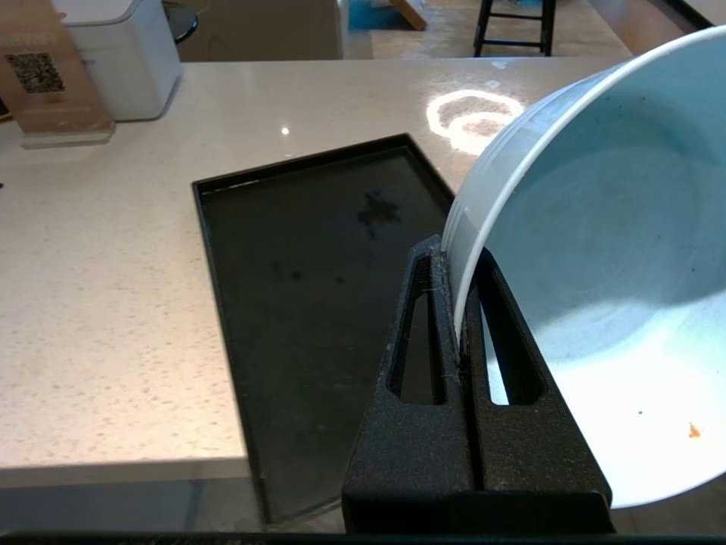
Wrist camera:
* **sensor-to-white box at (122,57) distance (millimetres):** 581
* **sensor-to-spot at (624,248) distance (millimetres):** 197
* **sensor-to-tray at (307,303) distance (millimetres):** 420
